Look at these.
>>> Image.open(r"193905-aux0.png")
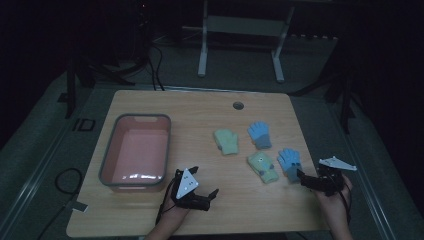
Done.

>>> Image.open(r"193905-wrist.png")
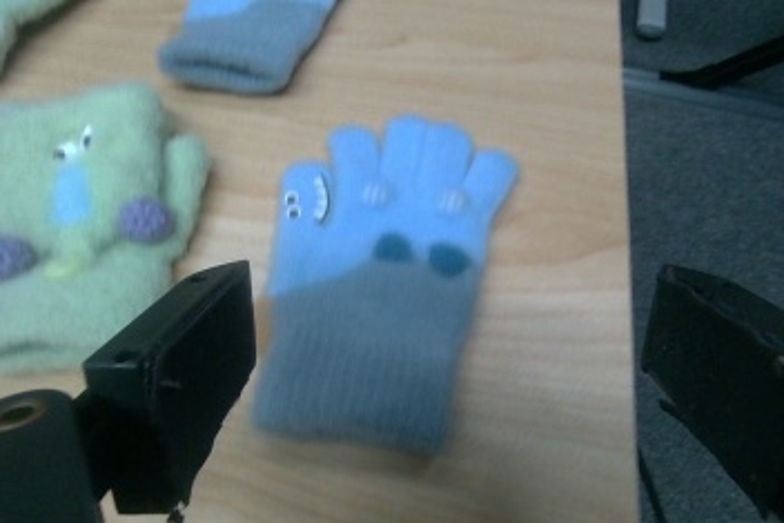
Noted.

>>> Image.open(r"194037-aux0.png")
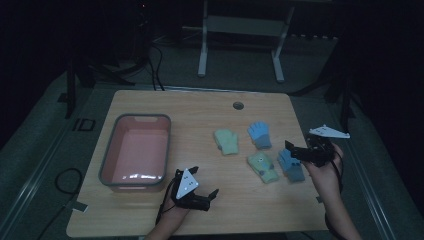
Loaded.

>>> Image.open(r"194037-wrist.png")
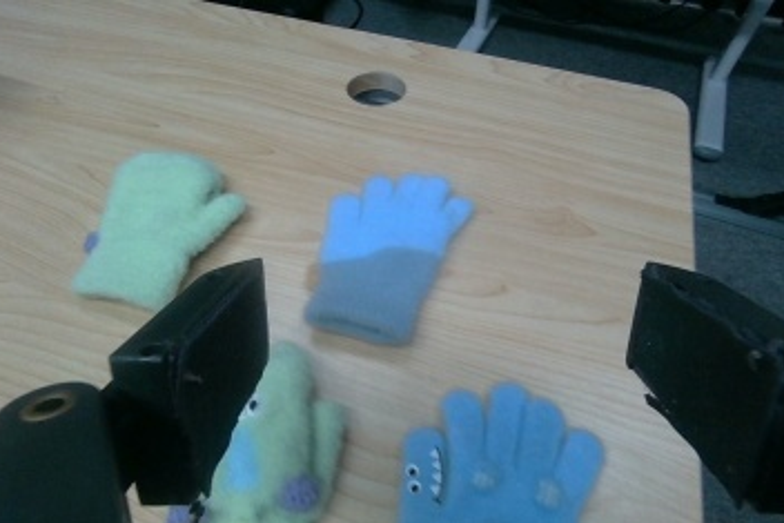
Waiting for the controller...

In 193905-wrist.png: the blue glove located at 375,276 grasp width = 0.070 m.
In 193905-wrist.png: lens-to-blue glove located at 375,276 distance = 0.158 m.
